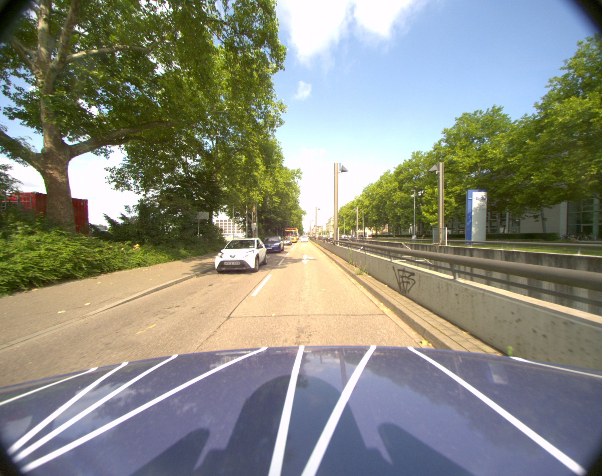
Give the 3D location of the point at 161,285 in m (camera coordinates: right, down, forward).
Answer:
(-4.65, 1.50, 6.99)

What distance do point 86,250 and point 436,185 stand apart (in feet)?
123

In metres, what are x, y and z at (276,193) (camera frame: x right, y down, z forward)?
(-4.29, -8.01, 35.87)

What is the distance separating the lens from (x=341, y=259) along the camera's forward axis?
12.3 meters

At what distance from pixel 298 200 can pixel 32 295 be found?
6059 centimetres

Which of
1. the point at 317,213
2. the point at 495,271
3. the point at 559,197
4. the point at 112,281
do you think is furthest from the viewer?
the point at 317,213

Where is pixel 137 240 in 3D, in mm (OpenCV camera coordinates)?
(-8650, 14, 11113)

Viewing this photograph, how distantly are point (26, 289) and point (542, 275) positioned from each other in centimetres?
1772

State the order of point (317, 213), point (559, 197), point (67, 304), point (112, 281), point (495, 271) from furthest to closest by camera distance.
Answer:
1. point (317, 213)
2. point (559, 197)
3. point (495, 271)
4. point (112, 281)
5. point (67, 304)

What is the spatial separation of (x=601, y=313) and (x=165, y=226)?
1506cm

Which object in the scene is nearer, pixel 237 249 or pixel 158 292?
pixel 158 292

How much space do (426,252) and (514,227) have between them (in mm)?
42854

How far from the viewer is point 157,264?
10.7m

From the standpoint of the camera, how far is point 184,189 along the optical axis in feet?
54.9

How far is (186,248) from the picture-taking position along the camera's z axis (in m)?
14.6

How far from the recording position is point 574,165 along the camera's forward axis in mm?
15017

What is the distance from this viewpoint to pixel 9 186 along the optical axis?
607 centimetres

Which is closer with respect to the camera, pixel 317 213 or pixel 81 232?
pixel 81 232

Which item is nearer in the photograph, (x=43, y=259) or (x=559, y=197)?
(x=43, y=259)

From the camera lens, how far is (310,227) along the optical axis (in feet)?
227

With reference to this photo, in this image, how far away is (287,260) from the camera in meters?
14.0

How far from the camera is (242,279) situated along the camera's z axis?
27.6 feet

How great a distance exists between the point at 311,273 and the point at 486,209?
73.7 feet
